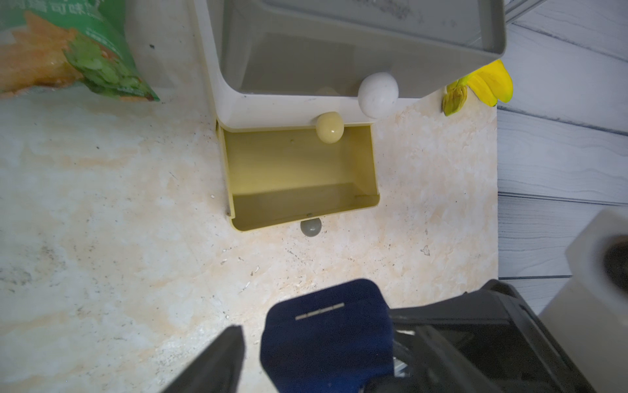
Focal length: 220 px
end effector to the green snack packet axial	141 mm
the green snack packet up/down from approach axis (gripper frame)	Up: 116 mm
